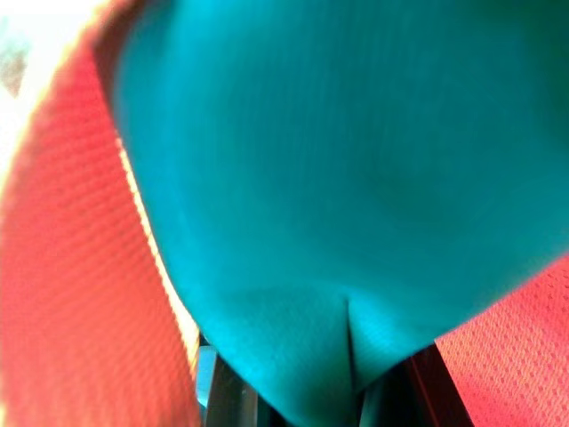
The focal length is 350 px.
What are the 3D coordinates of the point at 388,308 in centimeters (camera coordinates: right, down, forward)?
(1.9, 1.7, 6.2)

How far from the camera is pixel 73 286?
0.171ft

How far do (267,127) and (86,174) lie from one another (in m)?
0.030

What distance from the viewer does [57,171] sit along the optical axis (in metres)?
0.052

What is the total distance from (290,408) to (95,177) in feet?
0.161

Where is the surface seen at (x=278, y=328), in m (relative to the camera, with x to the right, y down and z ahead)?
(0.000, 0.019, 0.059)

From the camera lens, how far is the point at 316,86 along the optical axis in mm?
59

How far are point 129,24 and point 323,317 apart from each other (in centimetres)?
5.9

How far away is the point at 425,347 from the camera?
60 millimetres

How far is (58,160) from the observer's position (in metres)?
0.052

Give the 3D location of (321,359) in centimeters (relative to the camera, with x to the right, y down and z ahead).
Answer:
(0.7, 2.4, 5.8)

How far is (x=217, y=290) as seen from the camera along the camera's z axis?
0.062 meters

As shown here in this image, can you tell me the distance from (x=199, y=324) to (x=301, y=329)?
1.9 centimetres

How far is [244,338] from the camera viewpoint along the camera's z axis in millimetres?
60

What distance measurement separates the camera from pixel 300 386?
5.7 cm

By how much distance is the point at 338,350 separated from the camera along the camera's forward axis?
0.193ft

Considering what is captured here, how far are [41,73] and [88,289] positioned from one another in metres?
0.032
